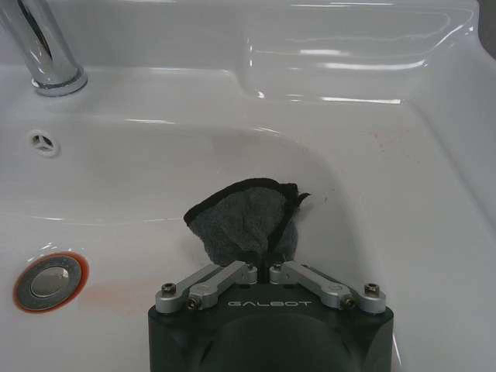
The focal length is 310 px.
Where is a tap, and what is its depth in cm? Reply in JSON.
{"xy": [28, 19], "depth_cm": 25.5}
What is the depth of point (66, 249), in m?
0.328
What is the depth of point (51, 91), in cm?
29.8
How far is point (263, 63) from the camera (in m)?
0.313
